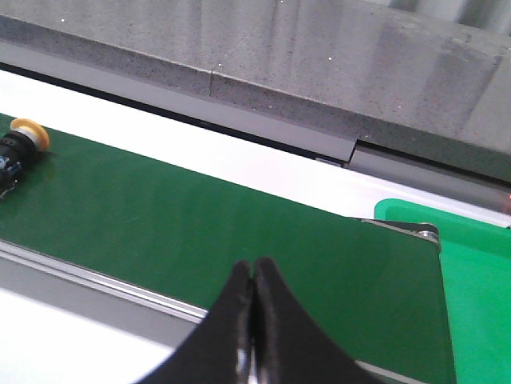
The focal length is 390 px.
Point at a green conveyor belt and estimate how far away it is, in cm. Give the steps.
Location: (162, 227)
Edges: (24, 177), (446, 318)
Size in the image = √((446 - 24)² + (318 - 177)²) = 445 px
Actual size ≈ 38.8 cm
Distance = focal length · actual size / size in the image = 390 · 38.8 / 445 = 34.0 cm
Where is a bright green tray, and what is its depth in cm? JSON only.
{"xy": [476, 247], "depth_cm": 48.4}
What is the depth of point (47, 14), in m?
0.584
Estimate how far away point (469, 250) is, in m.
0.483
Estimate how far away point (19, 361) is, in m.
0.303
